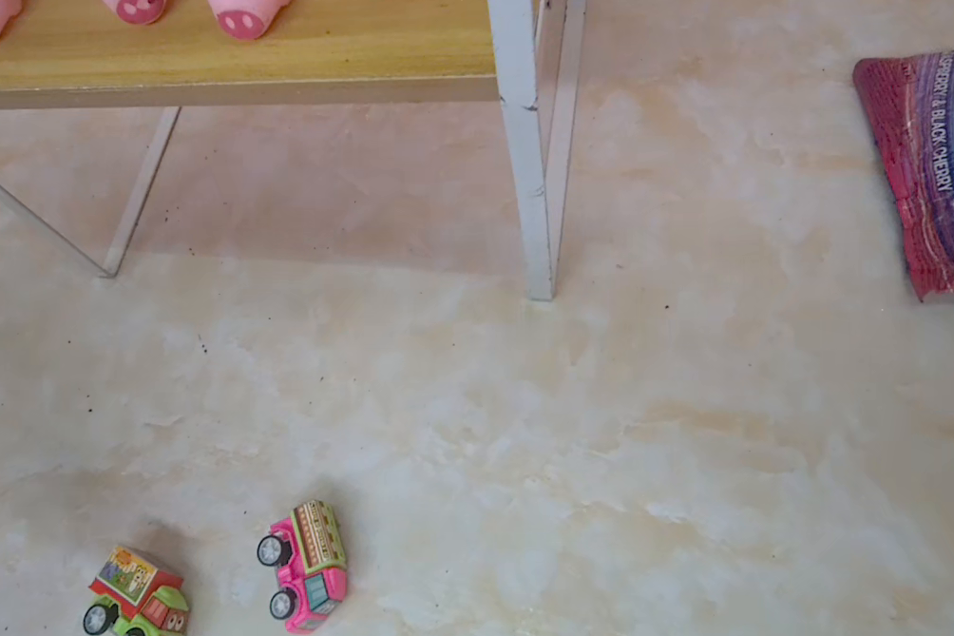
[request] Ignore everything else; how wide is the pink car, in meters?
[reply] 0.032 m
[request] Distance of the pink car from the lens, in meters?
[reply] 0.295 m
